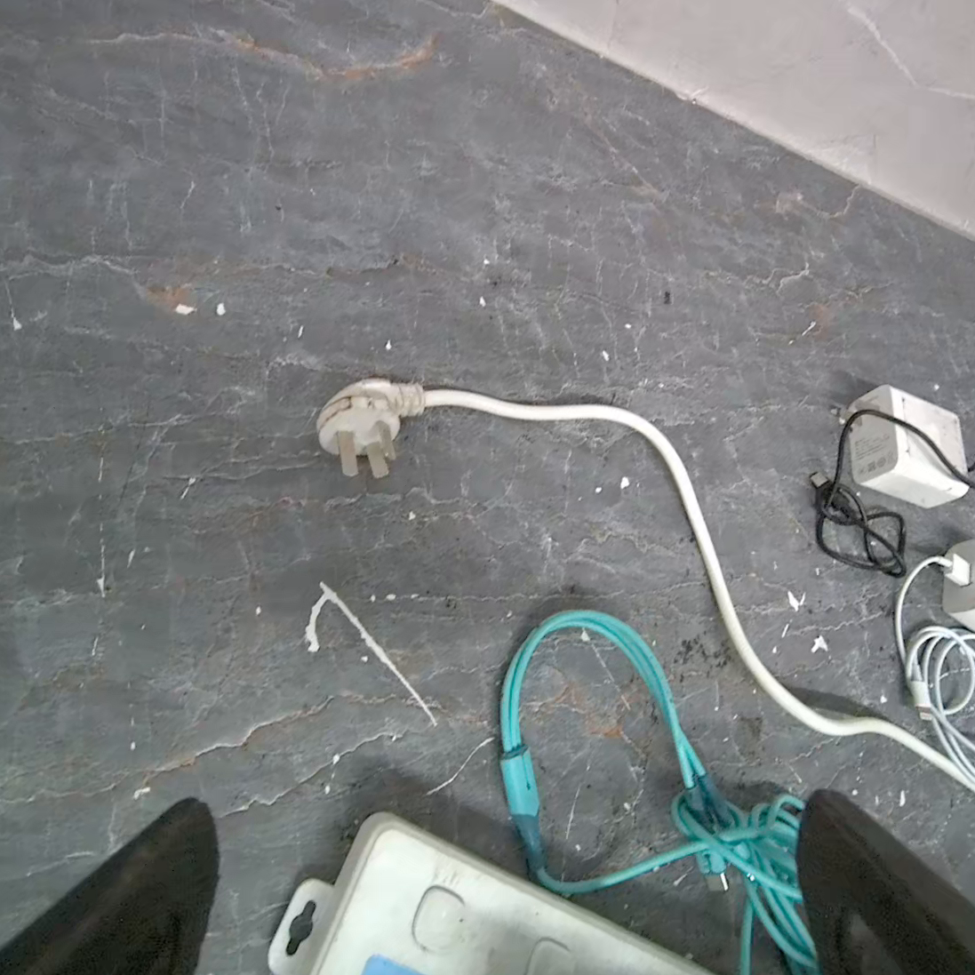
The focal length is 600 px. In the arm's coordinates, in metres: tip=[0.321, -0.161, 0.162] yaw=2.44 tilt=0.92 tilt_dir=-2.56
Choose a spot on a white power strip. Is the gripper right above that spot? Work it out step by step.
White power strip: at (424, 908)
Spot straight below the gripper: (370, 801)
Error right in the picture ≈ 0.015 m
Error up in the picture ≈ -0.028 m
Picture right, in the arm's axes = (cos(yaw), sin(yaw)) = (cos(2.44), sin(2.44)) = (-0.764, 0.645)
Picture up, in the arm's axes = (-sin(yaw), cos(yaw)) = (-0.645, -0.764)
Move = error right * picture right + error up * picture up = 0.015 * (-0.764, 0.645) + (-0.028) * (-0.645, -0.764) = (0.007, 0.031) m
New position = tip + move = (0.321, -0.161) + (0.007, 0.031) = (0.328, -0.130) m
Length of the move = sqrt(0.007^2 + 0.031^2) = 0.032 m
Lined up (within 0.02 m)? 0.032 >= 0.02, so no
